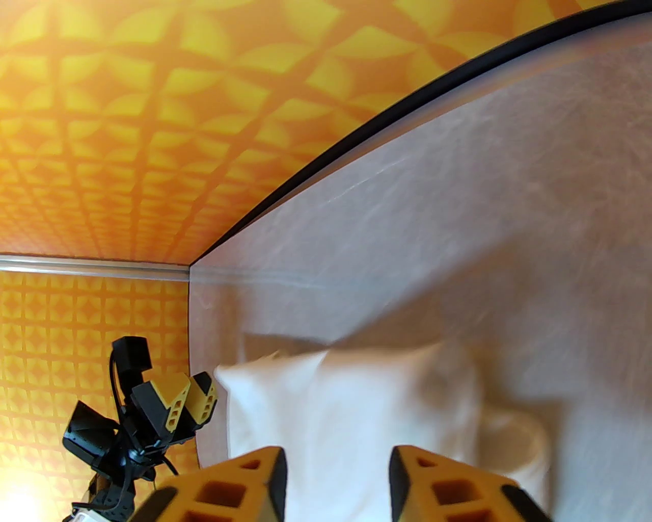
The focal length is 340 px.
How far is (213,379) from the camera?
1.573 feet

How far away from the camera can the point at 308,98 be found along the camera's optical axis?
0.589ft

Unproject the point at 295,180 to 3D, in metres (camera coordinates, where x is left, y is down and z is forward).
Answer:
(0.030, -0.088, 0.294)

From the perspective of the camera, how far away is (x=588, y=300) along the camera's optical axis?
9.1 centimetres

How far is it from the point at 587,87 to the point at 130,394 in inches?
17.22

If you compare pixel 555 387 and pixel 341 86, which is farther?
pixel 341 86

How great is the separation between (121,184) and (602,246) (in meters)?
0.370

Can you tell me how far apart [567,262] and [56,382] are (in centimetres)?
87.8

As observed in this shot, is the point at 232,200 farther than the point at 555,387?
Yes

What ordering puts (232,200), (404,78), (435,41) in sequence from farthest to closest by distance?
(232,200) → (404,78) → (435,41)

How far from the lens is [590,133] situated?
0.286ft

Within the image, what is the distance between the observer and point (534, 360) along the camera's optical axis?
4.25 inches

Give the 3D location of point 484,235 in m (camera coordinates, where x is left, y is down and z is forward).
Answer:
(-0.065, -0.019, 0.132)

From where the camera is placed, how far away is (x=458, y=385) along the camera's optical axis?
137mm

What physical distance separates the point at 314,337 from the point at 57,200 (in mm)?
349

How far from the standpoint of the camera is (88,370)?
23.84 inches

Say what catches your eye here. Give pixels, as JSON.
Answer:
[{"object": "T-shirt", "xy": [331, 408]}]

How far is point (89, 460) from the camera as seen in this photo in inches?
11.35
